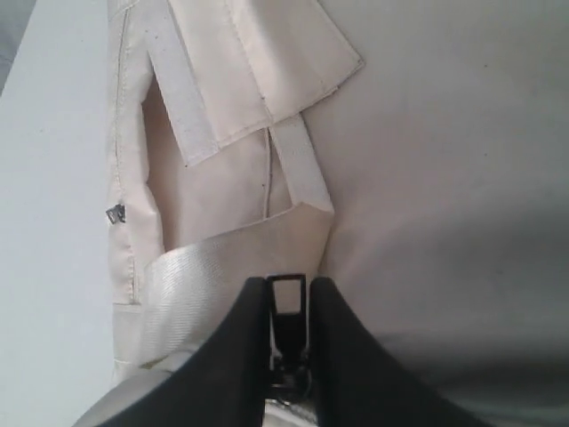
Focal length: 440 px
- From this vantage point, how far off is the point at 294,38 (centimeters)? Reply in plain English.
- It's about 23.5cm away.
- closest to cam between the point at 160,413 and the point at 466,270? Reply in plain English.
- The point at 160,413 is closer.
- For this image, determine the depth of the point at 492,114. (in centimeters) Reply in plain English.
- Approximately 19.3cm.
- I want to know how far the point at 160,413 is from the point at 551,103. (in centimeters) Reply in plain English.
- Around 18.8cm.
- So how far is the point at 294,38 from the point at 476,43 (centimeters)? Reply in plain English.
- Approximately 8.9cm.
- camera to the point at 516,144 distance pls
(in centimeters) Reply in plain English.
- Maybe 18.6cm.
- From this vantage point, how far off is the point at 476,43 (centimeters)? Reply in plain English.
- Estimated at 20.2cm.
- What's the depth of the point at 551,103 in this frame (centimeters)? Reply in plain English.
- About 18.2cm from the camera.
